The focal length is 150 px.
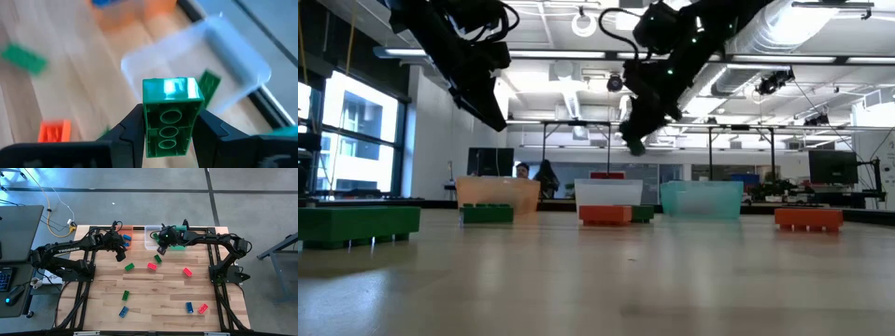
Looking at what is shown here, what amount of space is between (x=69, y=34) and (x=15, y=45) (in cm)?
9.5

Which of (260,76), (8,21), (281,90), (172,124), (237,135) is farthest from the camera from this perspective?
(281,90)

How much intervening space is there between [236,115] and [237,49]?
11.2 cm

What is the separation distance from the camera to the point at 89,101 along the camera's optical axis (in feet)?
0.81

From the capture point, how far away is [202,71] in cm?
27.8

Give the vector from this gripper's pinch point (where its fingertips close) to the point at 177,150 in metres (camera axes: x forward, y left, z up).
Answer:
(0.002, -0.008, -0.031)

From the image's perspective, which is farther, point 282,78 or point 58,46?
point 282,78

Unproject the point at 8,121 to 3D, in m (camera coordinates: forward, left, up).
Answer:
(0.225, 0.216, -0.056)

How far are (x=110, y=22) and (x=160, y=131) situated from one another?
0.25 metres

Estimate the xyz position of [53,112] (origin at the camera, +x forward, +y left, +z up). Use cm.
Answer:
(23.5, 15.4, -4.4)

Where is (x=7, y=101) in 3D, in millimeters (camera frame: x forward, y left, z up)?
(235, 227, -27)

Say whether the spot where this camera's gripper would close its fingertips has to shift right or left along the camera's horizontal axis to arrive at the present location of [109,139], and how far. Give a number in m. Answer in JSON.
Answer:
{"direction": "left", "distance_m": 0.028}

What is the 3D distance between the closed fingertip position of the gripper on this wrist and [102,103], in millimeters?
165

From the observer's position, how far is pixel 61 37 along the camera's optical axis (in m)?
0.28

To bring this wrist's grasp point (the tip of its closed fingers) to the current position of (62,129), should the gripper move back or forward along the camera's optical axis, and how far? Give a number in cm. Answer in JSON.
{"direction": "forward", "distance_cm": 9.9}

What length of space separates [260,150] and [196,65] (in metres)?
0.26

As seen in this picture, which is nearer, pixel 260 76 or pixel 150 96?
pixel 150 96

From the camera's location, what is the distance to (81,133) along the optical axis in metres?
0.23

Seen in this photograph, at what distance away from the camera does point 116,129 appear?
70mm

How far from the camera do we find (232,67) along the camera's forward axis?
10.82 inches

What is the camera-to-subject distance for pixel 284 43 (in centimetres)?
141.3

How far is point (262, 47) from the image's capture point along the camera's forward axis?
1.37 meters

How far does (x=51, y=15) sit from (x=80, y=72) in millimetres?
149

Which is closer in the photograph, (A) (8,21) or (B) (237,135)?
(B) (237,135)

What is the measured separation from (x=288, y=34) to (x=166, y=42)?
184.6 centimetres

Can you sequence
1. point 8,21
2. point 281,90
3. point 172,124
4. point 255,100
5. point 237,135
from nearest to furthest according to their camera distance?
point 237,135
point 172,124
point 255,100
point 8,21
point 281,90

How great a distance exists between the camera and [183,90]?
0.262 feet
